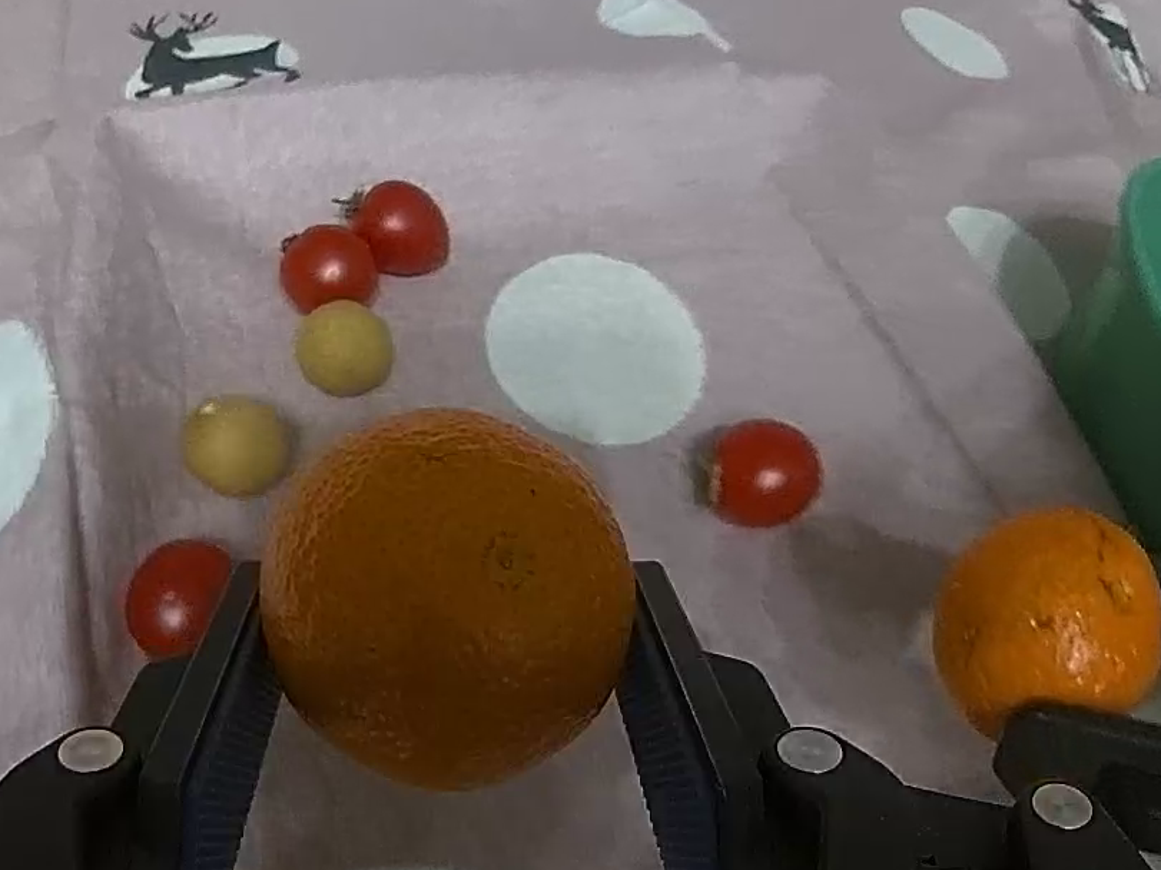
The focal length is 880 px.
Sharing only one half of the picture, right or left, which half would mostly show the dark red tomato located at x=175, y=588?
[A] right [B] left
B
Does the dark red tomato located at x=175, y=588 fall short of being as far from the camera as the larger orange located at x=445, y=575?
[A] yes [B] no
B
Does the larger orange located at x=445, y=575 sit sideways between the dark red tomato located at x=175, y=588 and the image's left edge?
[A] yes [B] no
B
